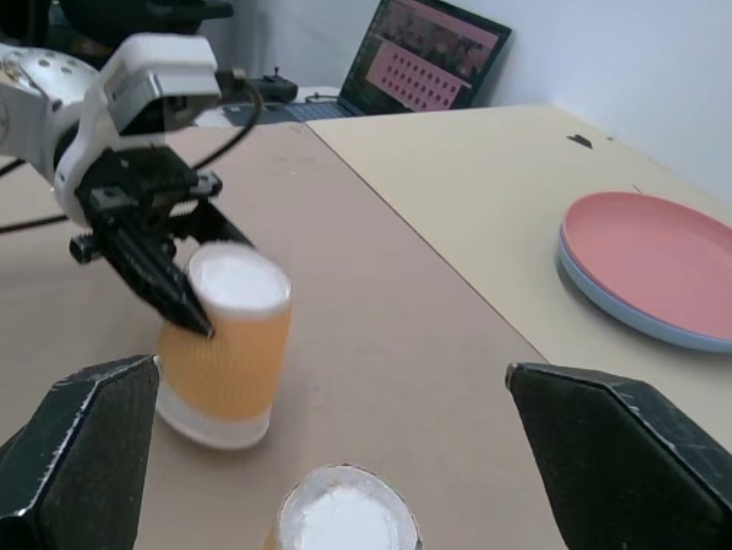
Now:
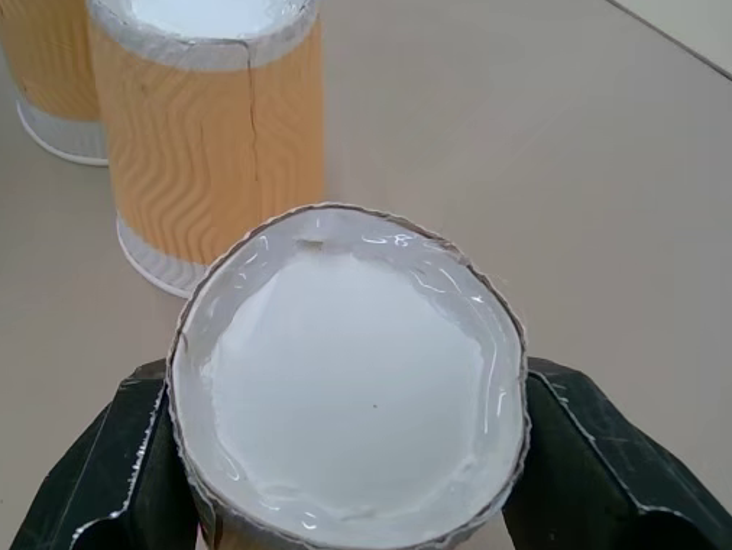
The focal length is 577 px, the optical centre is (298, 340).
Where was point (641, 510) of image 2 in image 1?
on the gripper
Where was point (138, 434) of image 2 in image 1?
on the gripper
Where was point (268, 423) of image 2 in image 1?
out of view
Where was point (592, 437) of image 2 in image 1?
on the gripper
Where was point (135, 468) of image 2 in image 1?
on the gripper
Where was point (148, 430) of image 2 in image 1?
on the gripper
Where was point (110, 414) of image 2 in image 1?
on the gripper
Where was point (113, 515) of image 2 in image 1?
on the gripper
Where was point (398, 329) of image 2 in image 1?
out of view
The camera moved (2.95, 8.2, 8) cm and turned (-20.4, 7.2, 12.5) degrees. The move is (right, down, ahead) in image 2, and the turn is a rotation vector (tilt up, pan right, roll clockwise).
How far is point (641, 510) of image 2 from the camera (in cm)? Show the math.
Same point in image 1: it moves with the camera, so can't triangulate
Depth by eye ~ 6.0 cm
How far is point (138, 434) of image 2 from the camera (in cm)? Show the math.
Same point in image 1: it moves with the camera, so can't triangulate
Depth by eye ~ 7.2 cm
